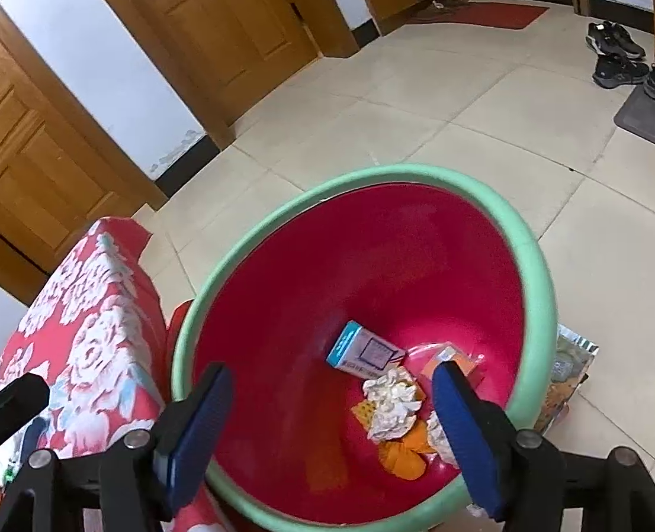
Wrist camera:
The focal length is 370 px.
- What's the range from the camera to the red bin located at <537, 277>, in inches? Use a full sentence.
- The z-distance from the camera to the red bin located at <537, 277> is 5.6 inches.
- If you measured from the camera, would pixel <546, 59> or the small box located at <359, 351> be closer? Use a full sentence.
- Comparing pixel <546, 59> with the small box located at <359, 351>, the nearer to the camera is the small box located at <359, 351>.
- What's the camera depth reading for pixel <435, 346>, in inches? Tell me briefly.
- Pixel <435, 346> sits 15.5 inches from the camera.
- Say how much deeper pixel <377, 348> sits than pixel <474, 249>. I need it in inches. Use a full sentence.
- Relative to the camera, pixel <377, 348> is deeper than pixel <474, 249> by 6.0 inches.
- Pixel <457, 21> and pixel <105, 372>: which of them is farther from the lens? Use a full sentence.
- When pixel <457, 21> and pixel <105, 372> are compared by camera distance, the farther is pixel <457, 21>.
